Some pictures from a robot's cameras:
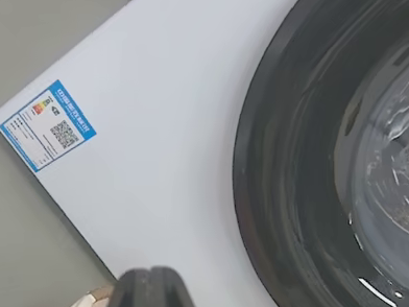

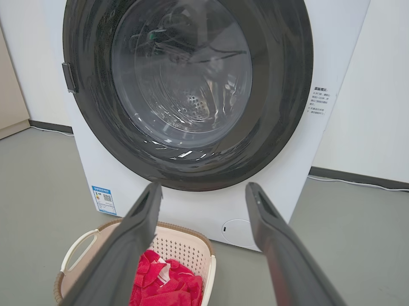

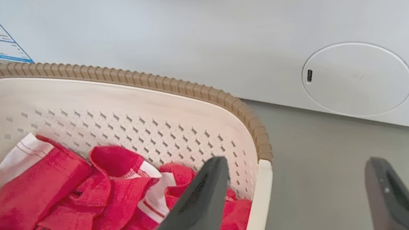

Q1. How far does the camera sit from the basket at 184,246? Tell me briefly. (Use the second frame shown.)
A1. Looks like 48.4 cm.

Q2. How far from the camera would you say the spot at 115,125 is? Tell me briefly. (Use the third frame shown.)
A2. Somewhere near 32.4 cm.

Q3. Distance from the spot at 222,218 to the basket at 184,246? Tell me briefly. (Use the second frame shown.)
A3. Roughly 11.9 cm.

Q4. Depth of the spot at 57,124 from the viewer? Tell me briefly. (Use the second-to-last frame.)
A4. About 120.9 cm.

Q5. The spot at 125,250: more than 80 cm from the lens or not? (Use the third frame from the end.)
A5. No.

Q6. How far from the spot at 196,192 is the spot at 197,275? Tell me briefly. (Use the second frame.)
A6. Close to 19.2 cm.

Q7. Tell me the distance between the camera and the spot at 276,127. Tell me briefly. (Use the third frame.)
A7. Somewhere near 35.8 cm.

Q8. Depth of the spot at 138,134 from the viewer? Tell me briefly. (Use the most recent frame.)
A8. Looks like 32.2 cm.

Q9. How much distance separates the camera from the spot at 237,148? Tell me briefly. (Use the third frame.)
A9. Looks like 25.5 cm.

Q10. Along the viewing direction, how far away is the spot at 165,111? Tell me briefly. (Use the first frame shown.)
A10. That's 49.5 cm.

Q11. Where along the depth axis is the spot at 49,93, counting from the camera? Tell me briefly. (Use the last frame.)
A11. It's 31.7 cm away.

